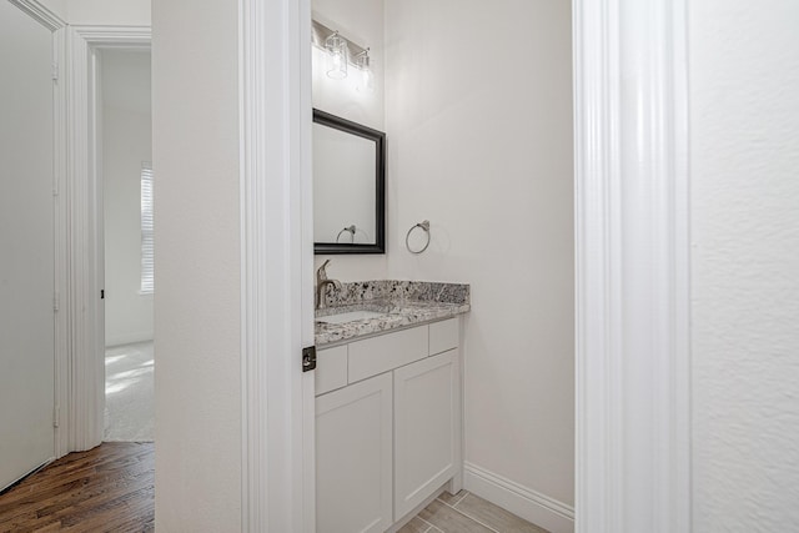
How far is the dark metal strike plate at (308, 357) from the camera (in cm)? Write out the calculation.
Endpoints: (308, 346), (309, 371)
Actual span ≈ 7.0 cm
Span in the image = √((309 - 308)² + (371 - 346)²) = 25 px
Focal length ≈ 380 px
Distance from the camera = focal length · actual span / span in the image = 380 · 7.0 / 25 = 106.4 cm
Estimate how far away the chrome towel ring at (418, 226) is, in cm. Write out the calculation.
Endpoints: (418, 222), (418, 255)
Actual span ≈ 18.1 cm
Span in the image = 255 - 222 = 33 px
Distance from the camera = focal length · actual span / span in the image = 380 · 18.1 / 33 = 208.4 cm
